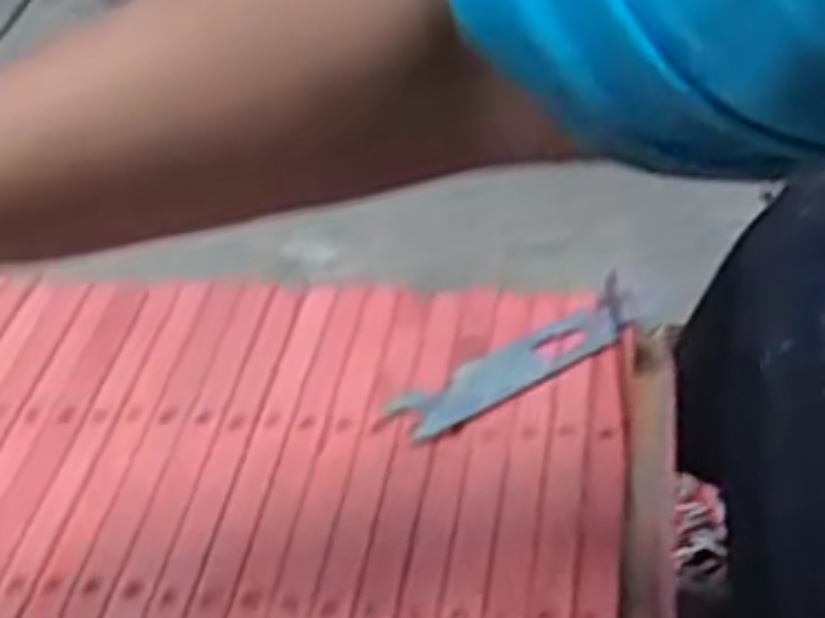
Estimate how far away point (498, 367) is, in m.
0.557
